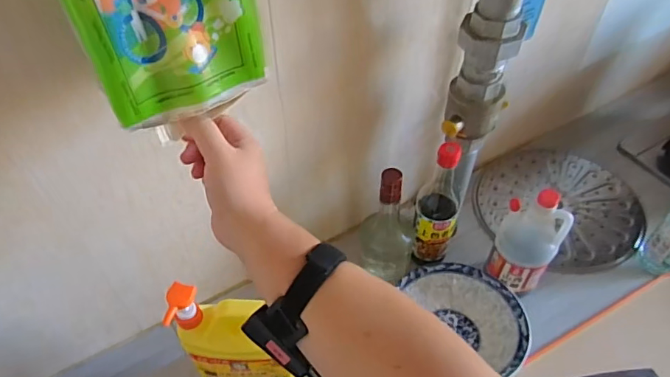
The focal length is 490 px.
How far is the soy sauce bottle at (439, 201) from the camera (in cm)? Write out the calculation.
Edge pixels: (442, 141), (436, 262)
True size ≈ 18.9 cm
Apparent size = √((442 - 436)² + (262 - 141)²) = 121 px
Distance = focal length × true size / apparent size = 490 × 18.9 / 121 = 76.5 cm
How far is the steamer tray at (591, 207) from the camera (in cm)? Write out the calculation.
Edge pixels: (478, 170), (637, 250)
True size ≈ 33.6 cm
Apparent size = √((637 - 478)² + (250 - 170)²) = 178 px
Distance = focal length × true size / apparent size = 490 × 33.6 / 178 = 92.5 cm
